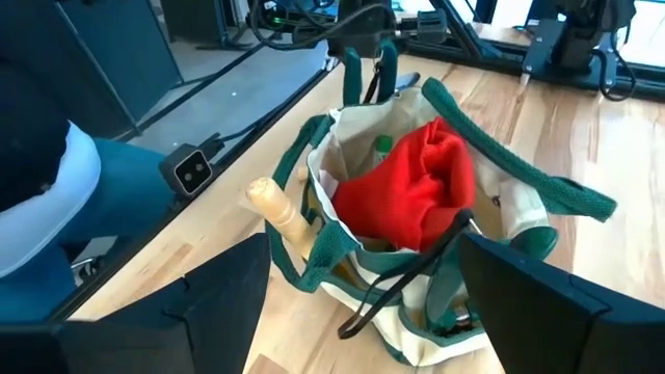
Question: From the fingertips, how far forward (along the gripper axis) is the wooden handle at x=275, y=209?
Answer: 6.7 cm.

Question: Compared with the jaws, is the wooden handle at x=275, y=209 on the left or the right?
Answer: Left.

